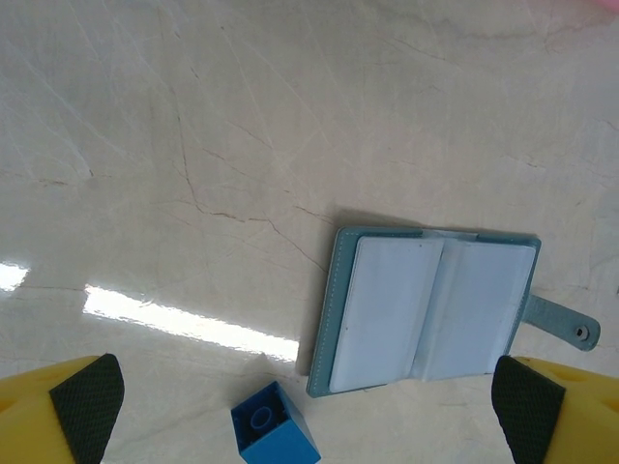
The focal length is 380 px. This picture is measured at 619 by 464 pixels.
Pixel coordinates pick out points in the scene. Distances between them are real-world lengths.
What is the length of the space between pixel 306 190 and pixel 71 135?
0.352ft

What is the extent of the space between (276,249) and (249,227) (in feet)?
0.06

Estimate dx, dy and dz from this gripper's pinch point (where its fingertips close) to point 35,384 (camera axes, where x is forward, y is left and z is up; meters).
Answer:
(-0.020, 0.053, 0.006)

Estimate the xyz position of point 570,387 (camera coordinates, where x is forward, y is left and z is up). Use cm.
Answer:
(7.1, -5.0, -2.9)

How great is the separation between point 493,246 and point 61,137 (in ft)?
0.78

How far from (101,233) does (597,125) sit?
11.95 inches

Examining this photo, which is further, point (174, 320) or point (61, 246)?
point (174, 320)

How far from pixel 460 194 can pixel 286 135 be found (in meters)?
0.11

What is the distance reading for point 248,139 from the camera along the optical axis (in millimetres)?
180

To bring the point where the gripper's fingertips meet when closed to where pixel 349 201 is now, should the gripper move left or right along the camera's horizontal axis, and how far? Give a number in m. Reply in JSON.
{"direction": "right", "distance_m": 0.024}

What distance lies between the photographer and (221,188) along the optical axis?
18.2cm

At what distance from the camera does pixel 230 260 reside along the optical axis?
0.636 ft

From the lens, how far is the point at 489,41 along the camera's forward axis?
0.20 m

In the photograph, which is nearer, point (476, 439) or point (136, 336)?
point (136, 336)

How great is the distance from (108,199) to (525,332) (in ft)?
0.96

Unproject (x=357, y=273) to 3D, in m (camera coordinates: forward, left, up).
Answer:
(0.206, -0.029, -0.022)

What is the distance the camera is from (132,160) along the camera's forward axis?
16.7 cm

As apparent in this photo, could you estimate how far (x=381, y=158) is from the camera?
0.20 meters

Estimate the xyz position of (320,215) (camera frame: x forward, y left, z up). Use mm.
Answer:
(203, -9, 10)

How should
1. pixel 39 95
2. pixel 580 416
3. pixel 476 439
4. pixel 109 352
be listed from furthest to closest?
pixel 476 439, pixel 109 352, pixel 39 95, pixel 580 416

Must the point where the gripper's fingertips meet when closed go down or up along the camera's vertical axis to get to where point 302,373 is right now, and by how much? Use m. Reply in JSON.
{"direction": "down", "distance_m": 0.049}

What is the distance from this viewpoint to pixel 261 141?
0.597 feet

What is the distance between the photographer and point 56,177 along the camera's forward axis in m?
0.16

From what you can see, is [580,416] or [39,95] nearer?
[580,416]

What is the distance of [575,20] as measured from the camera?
0.718ft

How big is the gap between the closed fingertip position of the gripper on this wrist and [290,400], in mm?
148

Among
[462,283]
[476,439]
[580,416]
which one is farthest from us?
[476,439]
